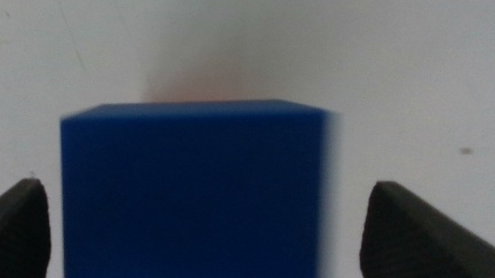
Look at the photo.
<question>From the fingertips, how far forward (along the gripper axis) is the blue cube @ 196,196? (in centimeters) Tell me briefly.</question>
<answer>The blue cube @ 196,196 is 2.4 cm ahead.</answer>
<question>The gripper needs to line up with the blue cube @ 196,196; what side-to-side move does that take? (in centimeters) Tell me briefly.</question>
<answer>Something like 0.1 cm left.</answer>
